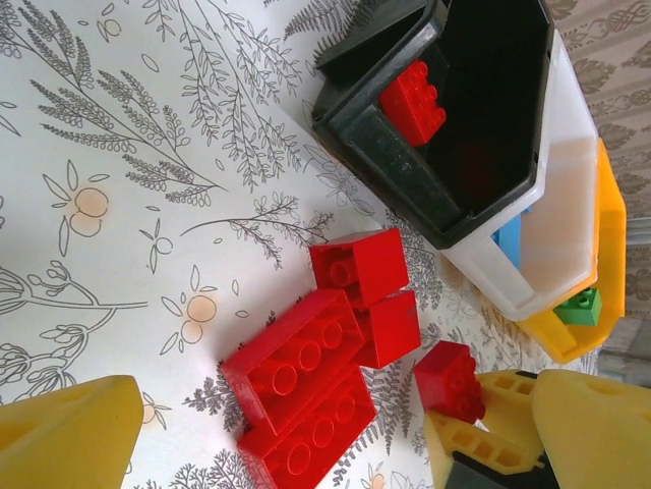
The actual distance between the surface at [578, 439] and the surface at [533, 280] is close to 0.257 m.
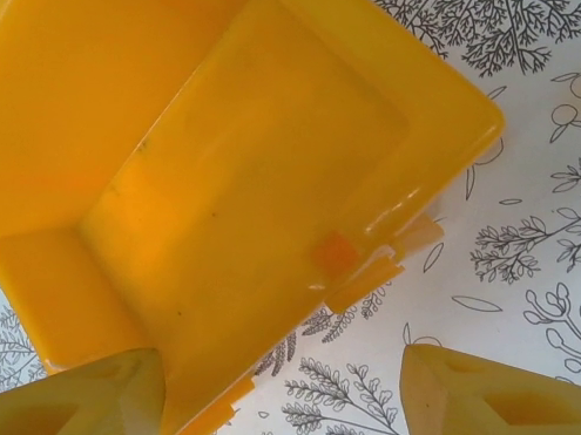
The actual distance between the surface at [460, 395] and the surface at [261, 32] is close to 0.136 m.
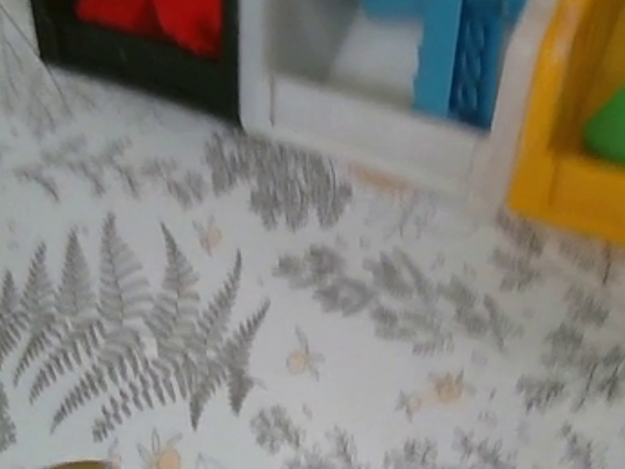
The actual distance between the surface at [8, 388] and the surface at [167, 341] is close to 0.079 m.
